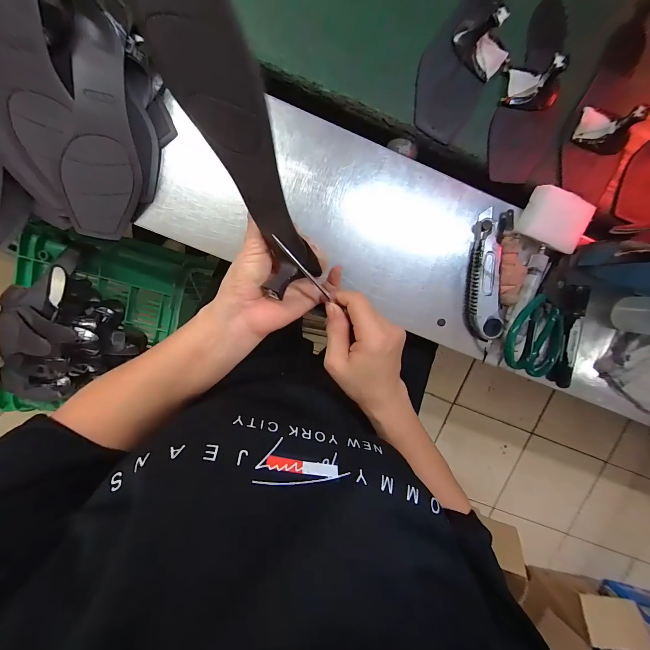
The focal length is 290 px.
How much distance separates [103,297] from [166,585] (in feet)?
1.909

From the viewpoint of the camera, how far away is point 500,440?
1274mm

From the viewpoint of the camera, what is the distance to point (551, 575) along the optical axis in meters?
1.225

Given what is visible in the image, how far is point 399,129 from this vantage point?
14.36 inches

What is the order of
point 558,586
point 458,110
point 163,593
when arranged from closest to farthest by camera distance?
point 163,593, point 458,110, point 558,586

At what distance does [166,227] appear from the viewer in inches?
13.70

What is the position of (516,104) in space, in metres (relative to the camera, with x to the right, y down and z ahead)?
(0.243, -0.279, 0.360)

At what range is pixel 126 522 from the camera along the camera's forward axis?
0.156 metres

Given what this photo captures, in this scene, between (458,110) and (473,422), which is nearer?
(458,110)

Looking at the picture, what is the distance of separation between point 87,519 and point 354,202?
14.71 inches

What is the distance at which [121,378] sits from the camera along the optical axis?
27.1 cm

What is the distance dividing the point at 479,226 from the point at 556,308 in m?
0.151

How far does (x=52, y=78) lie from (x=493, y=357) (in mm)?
583

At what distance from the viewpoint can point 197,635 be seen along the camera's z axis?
0.144m

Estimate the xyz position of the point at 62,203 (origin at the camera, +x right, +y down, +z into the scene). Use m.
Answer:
(-0.304, -0.140, 0.329)

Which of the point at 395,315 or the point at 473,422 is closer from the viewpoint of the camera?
the point at 395,315

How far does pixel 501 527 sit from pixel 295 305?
4.326 ft

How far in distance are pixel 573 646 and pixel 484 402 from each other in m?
0.890

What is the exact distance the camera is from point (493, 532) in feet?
3.605

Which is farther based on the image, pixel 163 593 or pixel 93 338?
pixel 93 338

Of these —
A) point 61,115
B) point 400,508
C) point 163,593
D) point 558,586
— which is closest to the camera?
point 163,593

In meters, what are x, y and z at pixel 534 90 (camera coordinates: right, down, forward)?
(0.262, -0.293, 0.356)

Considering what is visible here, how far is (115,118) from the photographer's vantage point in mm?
295
